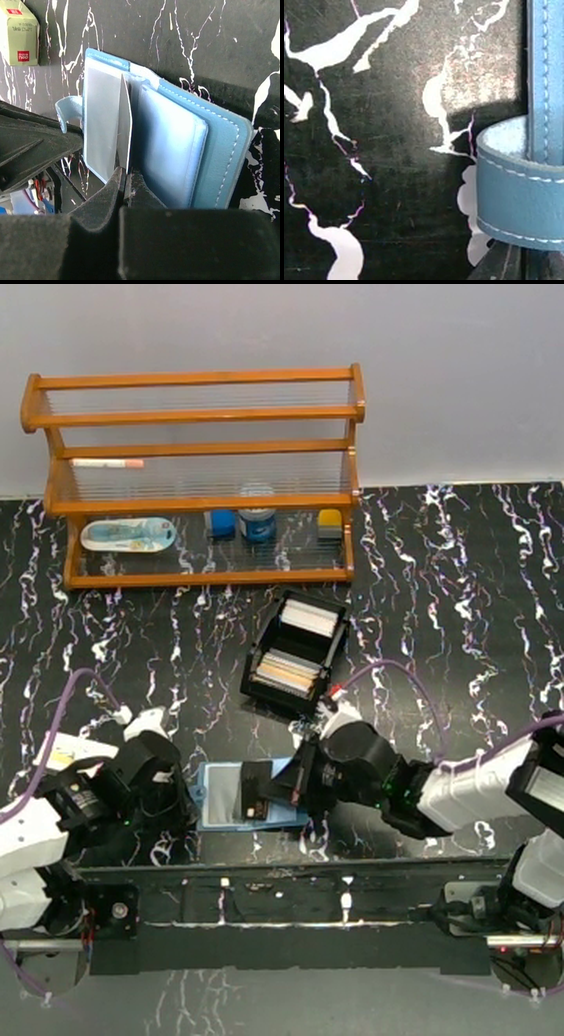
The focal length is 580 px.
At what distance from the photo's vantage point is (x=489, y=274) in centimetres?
11.6

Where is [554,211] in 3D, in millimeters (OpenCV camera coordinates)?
(27, 15, 116)

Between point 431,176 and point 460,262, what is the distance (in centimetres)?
2.5

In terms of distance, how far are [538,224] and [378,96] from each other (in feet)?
0.143

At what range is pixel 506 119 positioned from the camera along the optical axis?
0.445 ft

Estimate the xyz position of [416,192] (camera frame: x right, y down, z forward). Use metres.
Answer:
(-0.001, 0.012, 0.136)

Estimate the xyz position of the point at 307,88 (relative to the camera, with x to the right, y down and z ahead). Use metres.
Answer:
(-0.023, -0.010, 0.124)

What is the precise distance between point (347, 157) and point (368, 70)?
2.0 centimetres

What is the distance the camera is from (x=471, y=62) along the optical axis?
130mm

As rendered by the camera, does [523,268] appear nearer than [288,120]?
No

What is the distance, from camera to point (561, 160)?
0.135 metres

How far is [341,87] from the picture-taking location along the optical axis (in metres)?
0.125

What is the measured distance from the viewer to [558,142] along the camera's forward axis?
0.133 metres

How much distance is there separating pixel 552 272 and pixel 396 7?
0.063 metres

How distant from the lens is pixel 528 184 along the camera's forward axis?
11.6cm

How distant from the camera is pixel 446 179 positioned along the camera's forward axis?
137mm

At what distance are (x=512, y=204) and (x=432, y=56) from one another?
3.6 cm

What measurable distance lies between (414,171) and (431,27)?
32 mm

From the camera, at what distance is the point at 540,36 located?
0.417ft
